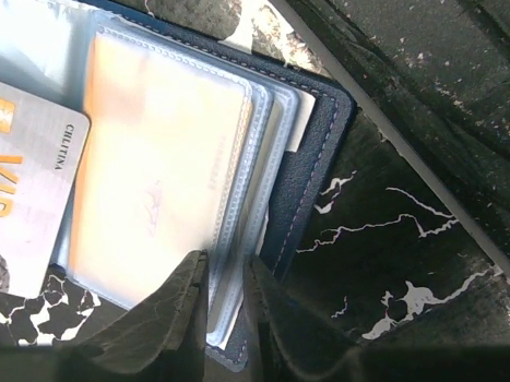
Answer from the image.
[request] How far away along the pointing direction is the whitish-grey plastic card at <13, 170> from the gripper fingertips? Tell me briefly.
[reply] Approximately 2.8 cm.
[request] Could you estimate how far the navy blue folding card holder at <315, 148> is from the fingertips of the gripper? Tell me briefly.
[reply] About 4.6 cm.
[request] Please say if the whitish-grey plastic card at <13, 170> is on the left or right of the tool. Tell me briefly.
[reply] Left, judging by the image.
